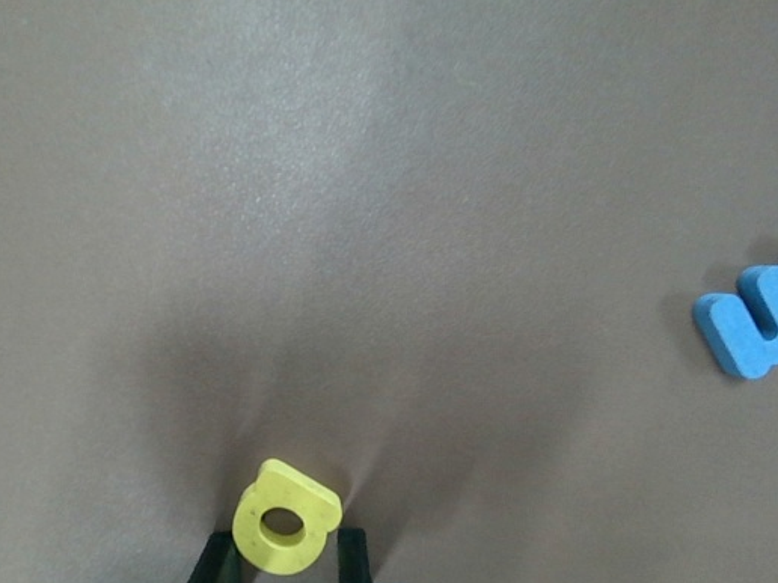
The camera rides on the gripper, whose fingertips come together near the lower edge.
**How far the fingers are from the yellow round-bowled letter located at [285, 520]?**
0.018 metres

